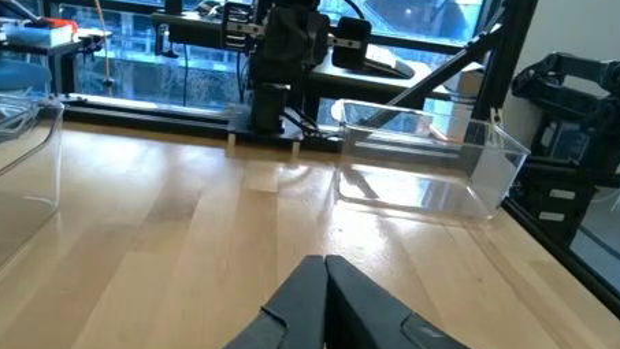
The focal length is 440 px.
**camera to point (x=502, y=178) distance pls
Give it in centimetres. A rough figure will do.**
61

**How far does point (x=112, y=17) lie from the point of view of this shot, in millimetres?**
3202

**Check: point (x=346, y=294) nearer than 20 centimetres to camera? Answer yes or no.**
Yes

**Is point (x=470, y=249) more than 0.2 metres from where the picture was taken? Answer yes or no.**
Yes

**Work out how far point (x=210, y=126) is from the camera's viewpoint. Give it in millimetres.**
772

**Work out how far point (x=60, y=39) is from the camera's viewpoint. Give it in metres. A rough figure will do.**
2.01

